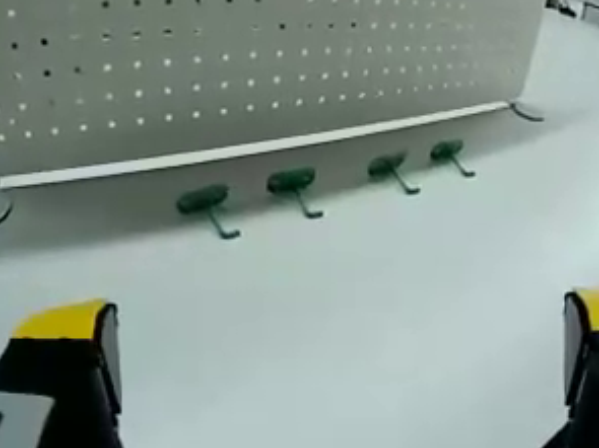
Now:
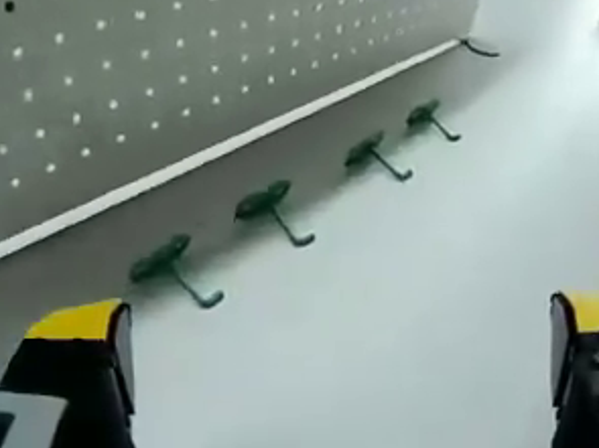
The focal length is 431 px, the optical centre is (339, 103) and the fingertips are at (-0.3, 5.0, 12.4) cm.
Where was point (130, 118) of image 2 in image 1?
[206, 101]
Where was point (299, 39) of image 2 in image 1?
[349, 72]
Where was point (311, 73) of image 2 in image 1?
[358, 102]
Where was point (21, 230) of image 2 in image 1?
[102, 162]
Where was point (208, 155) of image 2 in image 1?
[260, 146]
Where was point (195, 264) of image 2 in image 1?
[227, 211]
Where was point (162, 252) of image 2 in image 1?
[204, 193]
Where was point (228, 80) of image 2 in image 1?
[287, 91]
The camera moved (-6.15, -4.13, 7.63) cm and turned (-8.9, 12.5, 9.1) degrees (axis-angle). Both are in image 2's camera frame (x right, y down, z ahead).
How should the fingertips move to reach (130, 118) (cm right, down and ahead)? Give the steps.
In image 1: (206, 101)
Lens distortion: large, but it has little effect on this depth
Corrected for the turn = (206, 101) rotated by (8.9, -12.5, -9.1) degrees = (88, 62)
Parallax in y = 62 − 118 = -56 px
Pixels from centre = 62 − 103 = -41 px
Depth = (focal length × move down − pixels from centre × move ahead) ÷ parallax = (431 × (-4.13) − (-41) × 7.63) ÷ (-56) = (-1780.03 − (-312.83)) ÷ (-56) = -1467.2 ÷ (-56) = 26.2 cm
Right of the camera ≈ -13.8 cm
Down from the camera ≈ 1.0 cm
From the fingertips = (right, down, depth) − fingertips = (-13.8, 1.0, 26.2) − (-0.3, 5.0, 12.4) = (-13.5, -4.0, 13.8) cm
Between the fingers? no
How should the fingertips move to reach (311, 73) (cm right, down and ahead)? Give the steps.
In image 1: (358, 102)
Lens distortion: small
Corrected for the turn = (358, 102) rotated by (8.9, -12.5, -9.1) degrees = (257, 39)
Parallax in x = 257 − 311 = -54 px
Pixels from centre = 257 − 339 = -82 px
Depth = (focal length × move right − pixels from centre × move ahead) ÷ parallax = (431 × (-6.15) − (-82) × 7.63) ÷ (-54) = (-2650.65 − (-625.66)) ÷ (-54) = -2024.99 ÷ (-54) = 37.5 cm
Right of the camera = (x − centre x) × depth ÷ focal length = (311 − 339) × 37.5 ÷ 431 = -2.4 cm
Down from the camera = (y − centre y) × depth ÷ focal length = (73 − 103) × 37.5 ÷ 431 = -2.6 cm
From the fingertips = (right, down, depth) − fingertips = (-2.4, -2.6, 37.5) − (-0.3, 5.0, 12.4) = (-2.1, -7.6, 25.1) cm
Between the fingers? no
